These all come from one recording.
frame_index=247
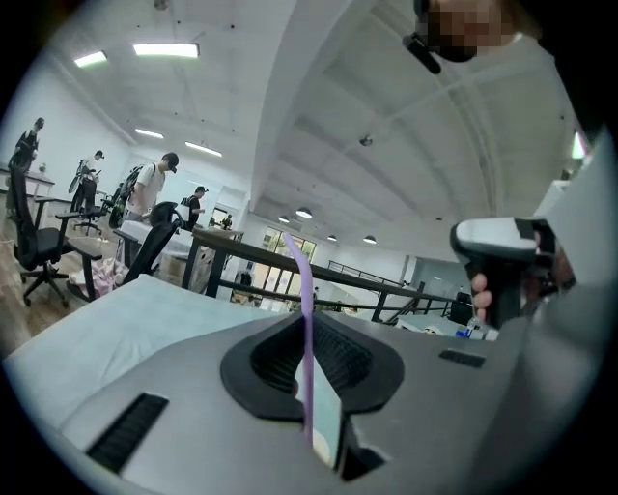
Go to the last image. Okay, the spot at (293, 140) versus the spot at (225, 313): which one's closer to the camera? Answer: spot at (225, 313)
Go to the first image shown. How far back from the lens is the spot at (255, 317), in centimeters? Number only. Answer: 58
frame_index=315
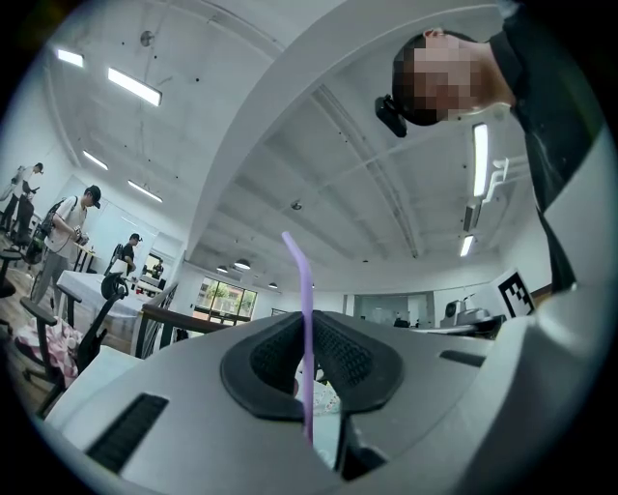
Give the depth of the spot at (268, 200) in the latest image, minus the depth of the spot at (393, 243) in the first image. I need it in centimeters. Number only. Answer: -219
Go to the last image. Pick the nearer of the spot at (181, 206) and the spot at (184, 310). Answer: spot at (181, 206)
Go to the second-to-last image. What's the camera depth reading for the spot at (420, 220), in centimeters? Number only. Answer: 490
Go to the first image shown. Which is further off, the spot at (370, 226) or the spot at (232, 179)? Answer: spot at (370, 226)
